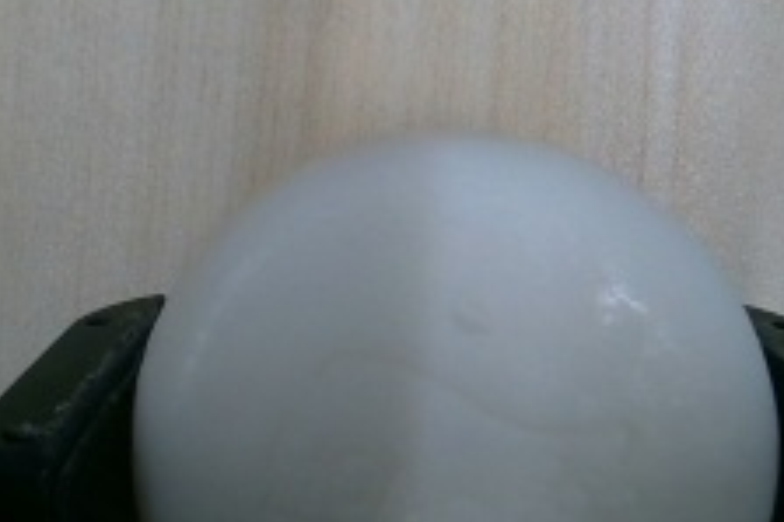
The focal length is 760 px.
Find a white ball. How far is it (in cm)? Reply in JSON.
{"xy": [460, 411], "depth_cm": 6.6}
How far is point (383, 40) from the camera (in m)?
0.103
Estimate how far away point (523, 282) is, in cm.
6.6
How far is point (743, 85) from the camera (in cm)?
10.3
